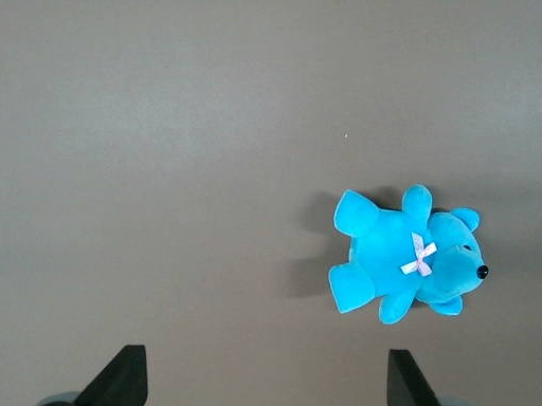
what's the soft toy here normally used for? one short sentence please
it's normally used for cuddling and playing with.
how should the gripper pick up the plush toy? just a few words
gently squeeze around its body
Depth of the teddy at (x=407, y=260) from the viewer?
19.7 in.
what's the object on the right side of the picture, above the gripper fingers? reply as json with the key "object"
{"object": "blue teddy bear"}
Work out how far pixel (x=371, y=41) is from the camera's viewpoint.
20.0 in.
